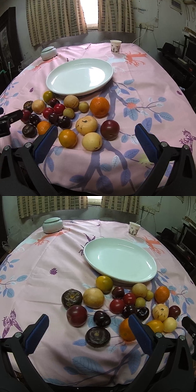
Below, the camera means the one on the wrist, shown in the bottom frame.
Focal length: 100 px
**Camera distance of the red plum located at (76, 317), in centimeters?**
About 16.3 cm

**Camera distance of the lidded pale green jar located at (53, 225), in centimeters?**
About 46.9 cm

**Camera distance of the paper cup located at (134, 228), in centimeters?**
About 45.4 cm

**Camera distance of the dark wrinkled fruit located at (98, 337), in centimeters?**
About 14.9 cm

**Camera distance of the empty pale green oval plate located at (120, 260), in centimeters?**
About 31.2 cm

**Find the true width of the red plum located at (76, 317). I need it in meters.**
About 0.038 m

